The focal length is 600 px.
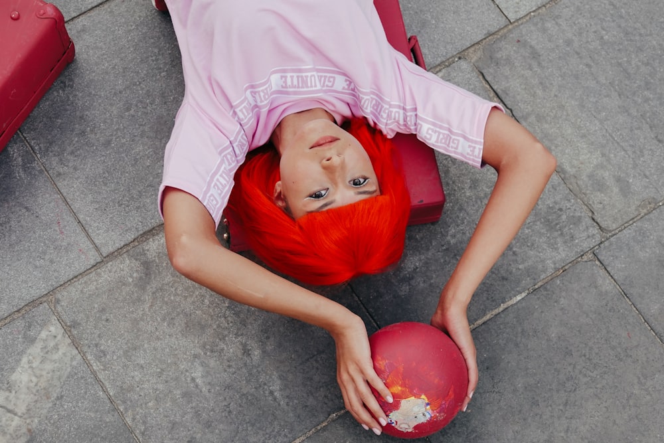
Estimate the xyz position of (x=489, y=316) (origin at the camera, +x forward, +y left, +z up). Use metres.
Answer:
(2.62, -0.69, -0.41)

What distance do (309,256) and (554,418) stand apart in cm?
129

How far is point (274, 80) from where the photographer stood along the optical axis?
7.63 ft

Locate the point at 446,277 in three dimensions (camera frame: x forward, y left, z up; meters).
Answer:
(2.65, -0.50, -0.25)

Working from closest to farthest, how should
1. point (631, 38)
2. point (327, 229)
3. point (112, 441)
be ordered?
point (327, 229) → point (112, 441) → point (631, 38)

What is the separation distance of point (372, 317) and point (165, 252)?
0.96 m

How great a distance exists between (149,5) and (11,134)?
0.90m

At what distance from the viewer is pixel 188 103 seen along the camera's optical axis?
2285mm

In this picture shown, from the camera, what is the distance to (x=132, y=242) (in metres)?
2.70

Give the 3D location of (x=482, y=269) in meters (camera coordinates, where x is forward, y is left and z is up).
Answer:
(2.11, -0.53, -0.17)

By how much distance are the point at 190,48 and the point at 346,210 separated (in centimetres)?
93

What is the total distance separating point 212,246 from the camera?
2014 millimetres

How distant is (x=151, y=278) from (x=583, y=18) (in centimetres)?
240

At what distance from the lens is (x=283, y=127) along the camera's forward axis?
2.35 metres

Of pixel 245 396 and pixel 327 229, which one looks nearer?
pixel 327 229

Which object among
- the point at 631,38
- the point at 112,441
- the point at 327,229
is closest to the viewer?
the point at 327,229

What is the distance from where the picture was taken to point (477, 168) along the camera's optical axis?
2799mm

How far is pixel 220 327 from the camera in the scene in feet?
8.52

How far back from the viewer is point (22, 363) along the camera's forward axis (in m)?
2.56

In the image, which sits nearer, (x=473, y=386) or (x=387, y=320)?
(x=473, y=386)

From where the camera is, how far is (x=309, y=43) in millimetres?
2336

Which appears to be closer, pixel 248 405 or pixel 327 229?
pixel 327 229

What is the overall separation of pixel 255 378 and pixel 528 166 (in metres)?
1.39
